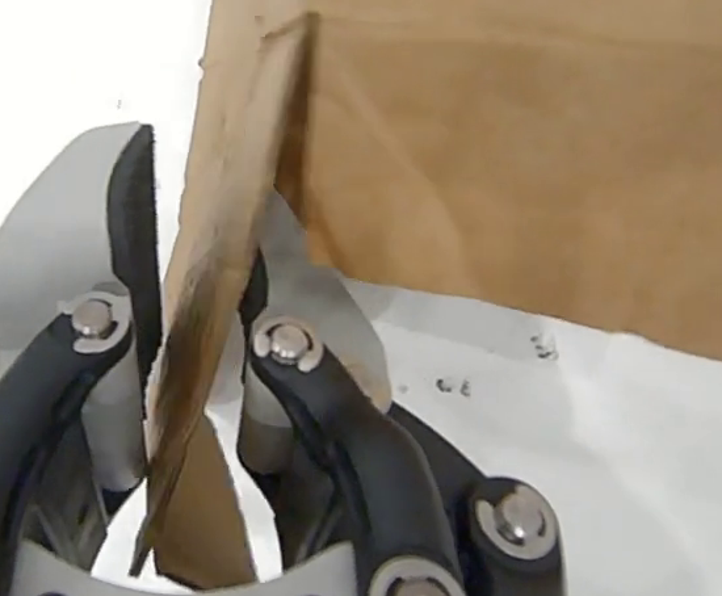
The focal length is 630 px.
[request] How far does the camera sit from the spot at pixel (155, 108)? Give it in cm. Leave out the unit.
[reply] 15.2
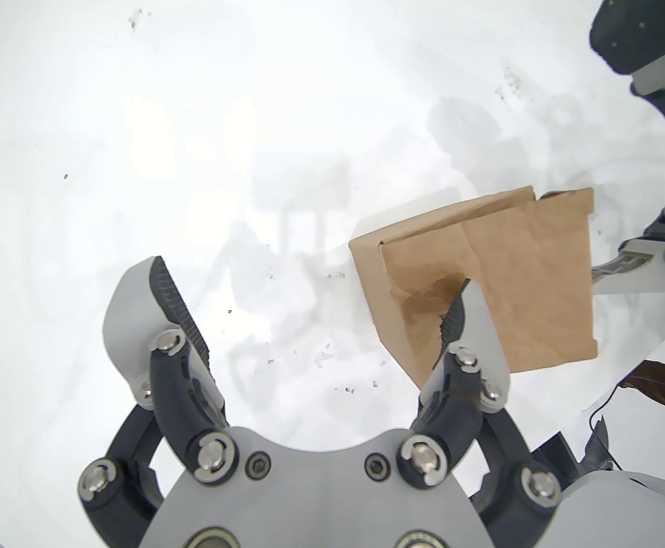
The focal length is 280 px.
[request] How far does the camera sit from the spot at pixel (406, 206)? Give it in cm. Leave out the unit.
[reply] 20.6
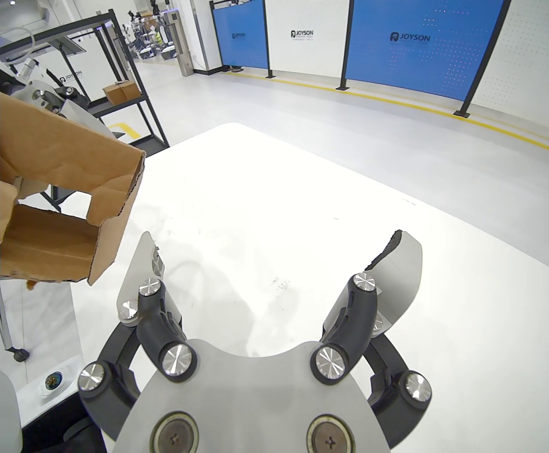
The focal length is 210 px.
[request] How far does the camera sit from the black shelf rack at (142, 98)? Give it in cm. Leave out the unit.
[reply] 123.1
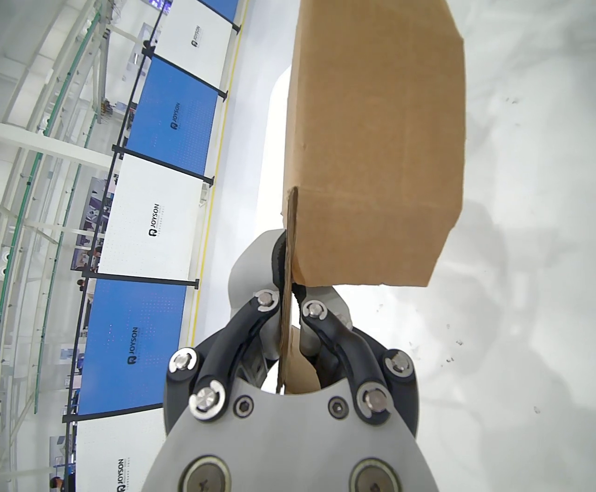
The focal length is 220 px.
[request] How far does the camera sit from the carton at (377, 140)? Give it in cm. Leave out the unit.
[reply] 8.4
